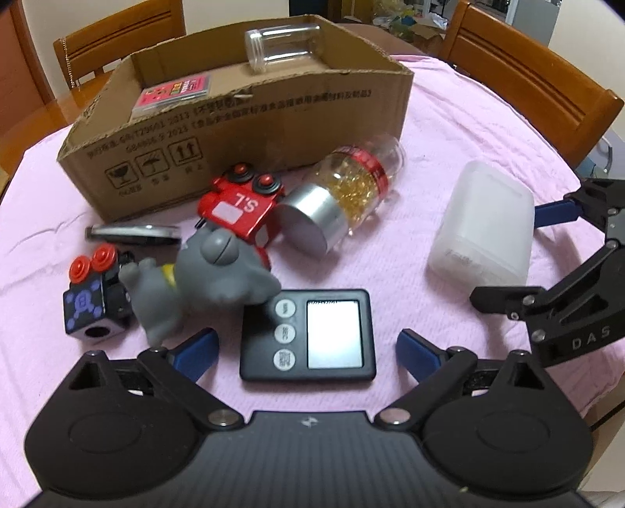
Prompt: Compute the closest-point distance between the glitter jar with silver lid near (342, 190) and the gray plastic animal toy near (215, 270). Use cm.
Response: about 2.8 centimetres

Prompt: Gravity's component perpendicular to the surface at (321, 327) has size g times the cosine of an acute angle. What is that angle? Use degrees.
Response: about 3°

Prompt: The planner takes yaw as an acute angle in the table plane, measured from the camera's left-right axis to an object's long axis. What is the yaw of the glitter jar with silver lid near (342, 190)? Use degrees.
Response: about 50°

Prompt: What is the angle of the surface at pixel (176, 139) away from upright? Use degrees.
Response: about 1°

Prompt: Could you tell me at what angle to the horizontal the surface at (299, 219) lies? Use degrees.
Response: about 87°

